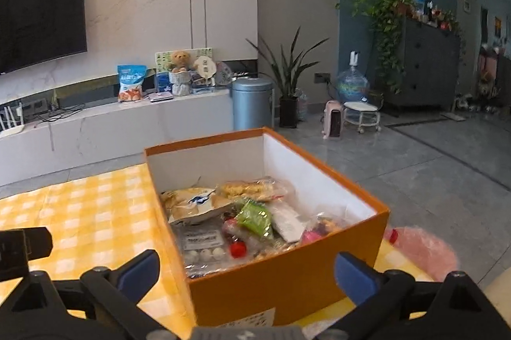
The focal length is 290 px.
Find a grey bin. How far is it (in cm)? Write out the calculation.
Position in the image: (251, 93)
Endpoints: (232, 103), (272, 102)
Apparent size = sqrt((272 - 232)^2 + (103 - 102)^2) = 40 px
Real size ≈ 22.9 cm
Depth = focal length * real size / apparent size = 290 * 22.9 / 40 = 166.0 cm
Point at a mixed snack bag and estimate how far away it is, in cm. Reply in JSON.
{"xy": [236, 223], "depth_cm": 35.5}
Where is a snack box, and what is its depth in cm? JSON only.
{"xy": [277, 290], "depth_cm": 24.0}
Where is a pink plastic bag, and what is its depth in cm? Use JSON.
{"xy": [422, 247], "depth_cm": 62.2}
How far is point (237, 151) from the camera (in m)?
0.49
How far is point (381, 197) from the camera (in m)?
1.23
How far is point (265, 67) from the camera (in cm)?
202.0
